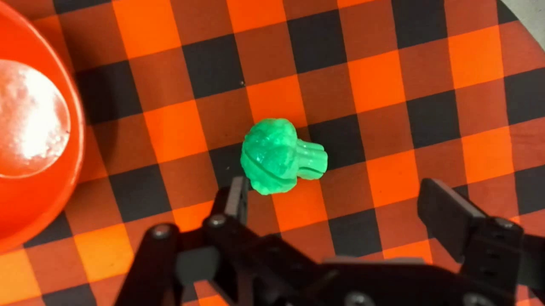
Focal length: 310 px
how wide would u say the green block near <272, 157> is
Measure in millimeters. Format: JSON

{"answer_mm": 50}

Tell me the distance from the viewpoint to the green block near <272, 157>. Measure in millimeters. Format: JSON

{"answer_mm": 207}

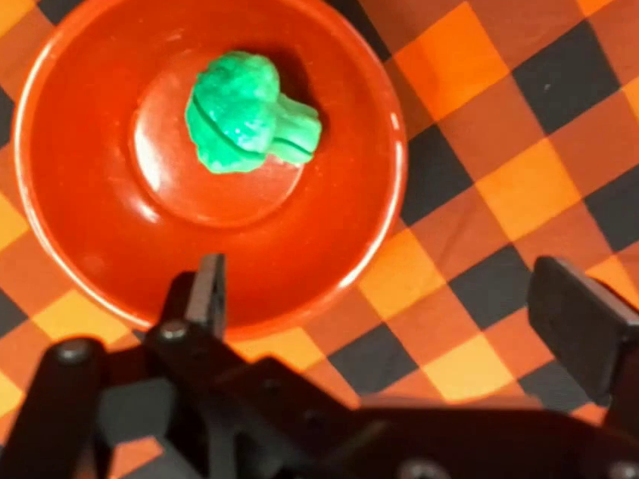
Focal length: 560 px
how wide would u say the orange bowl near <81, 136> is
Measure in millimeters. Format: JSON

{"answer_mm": 163}

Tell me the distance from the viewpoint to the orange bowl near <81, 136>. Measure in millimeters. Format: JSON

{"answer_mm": 269}

